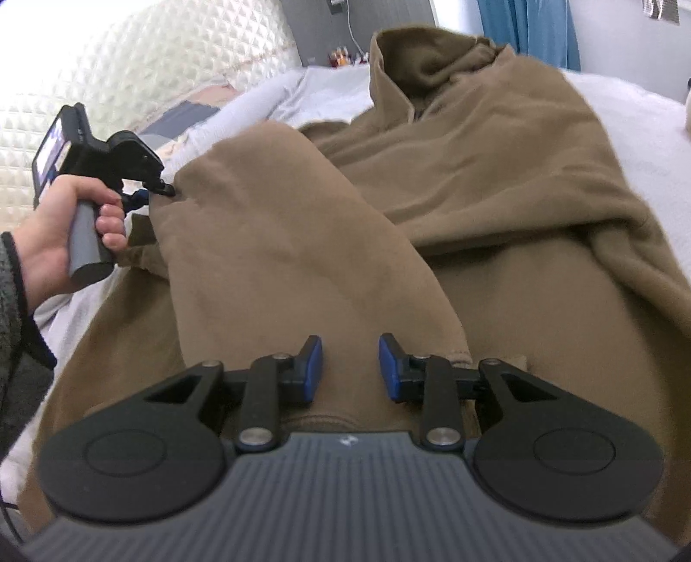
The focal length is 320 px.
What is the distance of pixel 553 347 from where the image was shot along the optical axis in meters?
0.14

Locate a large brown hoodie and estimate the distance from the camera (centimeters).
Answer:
[496, 182], 23.8 centimeters

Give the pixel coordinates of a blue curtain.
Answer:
(531, 30)

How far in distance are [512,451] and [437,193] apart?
0.23 metres

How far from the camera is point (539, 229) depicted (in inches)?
7.29

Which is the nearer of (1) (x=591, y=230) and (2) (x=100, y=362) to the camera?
(1) (x=591, y=230)

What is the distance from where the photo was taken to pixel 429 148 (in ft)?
1.03

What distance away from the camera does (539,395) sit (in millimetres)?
70

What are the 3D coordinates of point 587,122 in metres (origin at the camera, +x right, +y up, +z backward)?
(0.214, 0.137, -0.213)

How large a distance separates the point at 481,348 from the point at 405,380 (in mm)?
77

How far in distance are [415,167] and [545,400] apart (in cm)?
27.1

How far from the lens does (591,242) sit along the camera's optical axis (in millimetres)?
172

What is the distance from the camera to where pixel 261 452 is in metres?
0.05

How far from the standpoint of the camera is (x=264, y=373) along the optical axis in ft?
0.28

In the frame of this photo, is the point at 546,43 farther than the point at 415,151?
Yes

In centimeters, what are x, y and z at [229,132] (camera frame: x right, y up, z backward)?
(-25.3, 28.9, -58.4)

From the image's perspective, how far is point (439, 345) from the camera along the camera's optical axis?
13.2 cm

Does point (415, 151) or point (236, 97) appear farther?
point (236, 97)

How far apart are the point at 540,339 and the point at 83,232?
0.35 metres

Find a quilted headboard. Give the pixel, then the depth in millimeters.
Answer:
(151,65), 672 millimeters
